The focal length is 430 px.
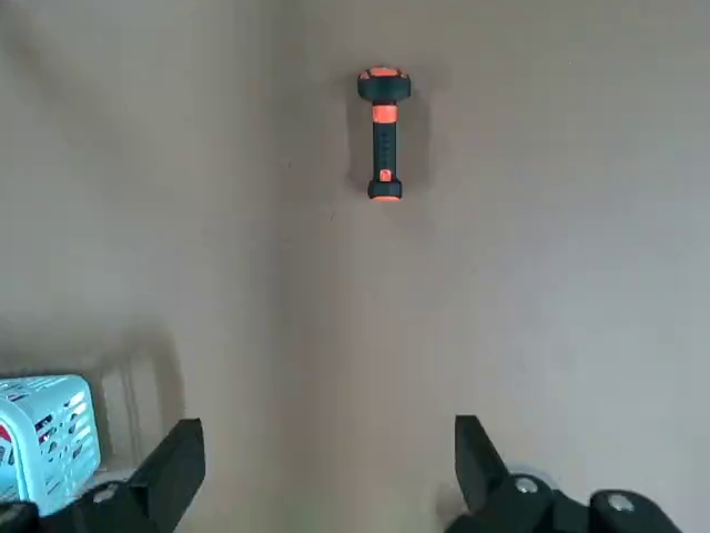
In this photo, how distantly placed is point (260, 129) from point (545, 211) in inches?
17.55

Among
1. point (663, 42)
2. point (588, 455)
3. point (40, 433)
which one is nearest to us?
point (40, 433)

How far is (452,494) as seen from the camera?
0.711m

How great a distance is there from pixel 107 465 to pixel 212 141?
567mm

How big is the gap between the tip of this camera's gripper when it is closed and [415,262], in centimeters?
52.1

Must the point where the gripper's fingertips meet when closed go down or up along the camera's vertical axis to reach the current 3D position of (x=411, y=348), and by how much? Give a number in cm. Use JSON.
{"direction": "down", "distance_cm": 7.1}

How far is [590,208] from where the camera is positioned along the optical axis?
64.2 centimetres

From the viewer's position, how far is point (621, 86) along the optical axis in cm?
61.5

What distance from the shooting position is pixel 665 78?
61.2 centimetres

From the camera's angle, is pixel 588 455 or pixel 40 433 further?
pixel 588 455

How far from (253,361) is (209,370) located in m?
0.075

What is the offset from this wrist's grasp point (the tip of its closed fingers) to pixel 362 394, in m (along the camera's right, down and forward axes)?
(0.018, 0.149, 0.536)

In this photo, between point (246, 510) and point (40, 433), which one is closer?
point (40, 433)

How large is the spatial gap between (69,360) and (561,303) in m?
0.794

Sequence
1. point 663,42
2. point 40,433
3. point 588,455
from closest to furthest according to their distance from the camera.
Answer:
point 40,433
point 663,42
point 588,455

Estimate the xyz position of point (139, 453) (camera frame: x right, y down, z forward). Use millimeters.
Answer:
(-364, 310, 714)

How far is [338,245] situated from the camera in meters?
0.664

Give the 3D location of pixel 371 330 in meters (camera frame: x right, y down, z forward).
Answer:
(0.023, 0.098, 0.678)

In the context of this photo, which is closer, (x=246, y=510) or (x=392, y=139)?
(x=392, y=139)

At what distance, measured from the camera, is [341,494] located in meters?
0.715

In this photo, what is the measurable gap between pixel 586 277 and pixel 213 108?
0.620 meters

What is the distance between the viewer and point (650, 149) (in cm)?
62.7

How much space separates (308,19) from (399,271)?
39.2 cm

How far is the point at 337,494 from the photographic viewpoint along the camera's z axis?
71.5 centimetres

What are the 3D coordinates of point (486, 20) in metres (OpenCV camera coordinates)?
(0.186, -0.354, 0.609)

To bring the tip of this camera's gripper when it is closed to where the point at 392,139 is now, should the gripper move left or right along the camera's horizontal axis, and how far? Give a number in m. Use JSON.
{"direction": "right", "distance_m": 0.057}

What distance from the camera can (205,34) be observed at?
0.624m
